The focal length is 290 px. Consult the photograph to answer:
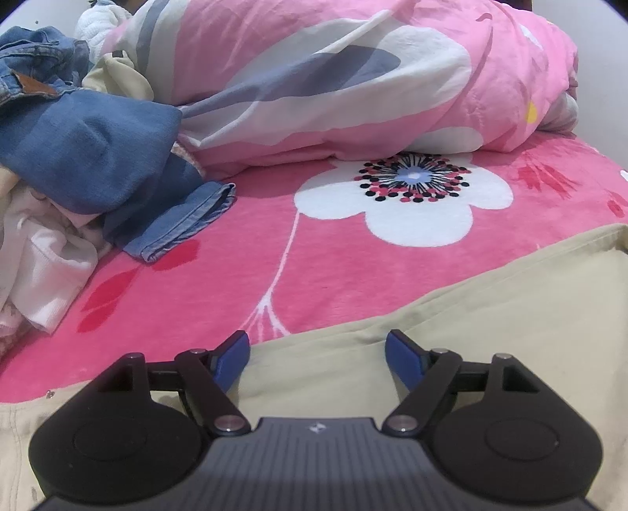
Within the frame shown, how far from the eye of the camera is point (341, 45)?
0.22 metres

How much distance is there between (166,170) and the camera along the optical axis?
0.905 ft

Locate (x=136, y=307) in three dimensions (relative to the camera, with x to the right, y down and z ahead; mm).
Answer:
(-143, 29, 202)

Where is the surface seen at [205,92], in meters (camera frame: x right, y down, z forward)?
(-0.134, -0.217, 0.293)

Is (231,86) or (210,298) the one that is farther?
(231,86)

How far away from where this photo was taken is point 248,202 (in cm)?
30.7

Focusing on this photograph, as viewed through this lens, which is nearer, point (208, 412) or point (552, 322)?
point (208, 412)

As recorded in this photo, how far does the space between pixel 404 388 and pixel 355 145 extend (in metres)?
0.28

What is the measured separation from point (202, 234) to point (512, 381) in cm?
27.3

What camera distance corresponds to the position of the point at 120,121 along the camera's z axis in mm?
217

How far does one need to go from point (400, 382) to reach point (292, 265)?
0.408ft

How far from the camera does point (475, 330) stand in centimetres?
14.7

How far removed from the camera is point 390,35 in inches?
8.97

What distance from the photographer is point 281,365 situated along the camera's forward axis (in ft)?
0.48

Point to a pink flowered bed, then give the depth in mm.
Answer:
[219,275], 224 mm

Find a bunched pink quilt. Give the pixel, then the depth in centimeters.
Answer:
(333, 78), 24.3 centimeters

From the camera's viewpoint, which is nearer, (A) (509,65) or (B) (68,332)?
(B) (68,332)

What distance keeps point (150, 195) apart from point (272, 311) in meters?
0.20

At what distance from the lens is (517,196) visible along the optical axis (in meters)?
0.27
